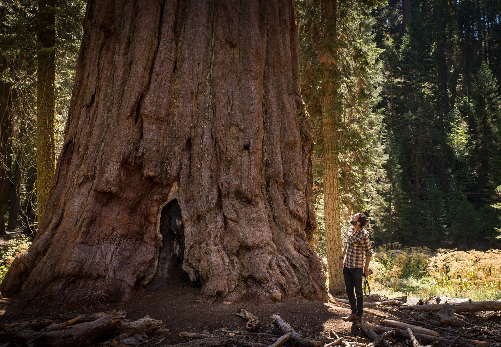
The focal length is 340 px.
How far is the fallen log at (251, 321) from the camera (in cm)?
407.8
